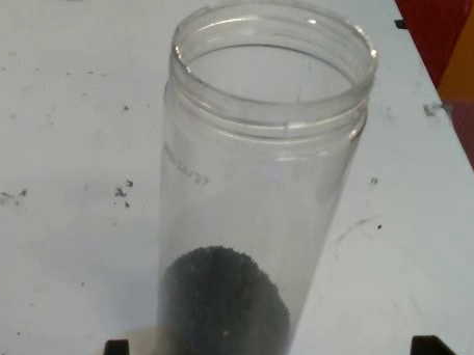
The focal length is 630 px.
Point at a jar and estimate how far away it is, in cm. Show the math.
Pixel: (270, 78)
Opposite edges: (161, 196), (330, 221)
Size in the image = sqrt((330 - 161)**2 + (221 - 196)**2) = 171 px
Physical size ~ 5.9 cm
Depth = focal length * physical size / size in the image = 630 * 5.9 / 171 = 21.7 cm
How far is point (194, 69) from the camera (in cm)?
19.8
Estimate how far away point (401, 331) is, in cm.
33.6
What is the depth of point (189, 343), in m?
0.264
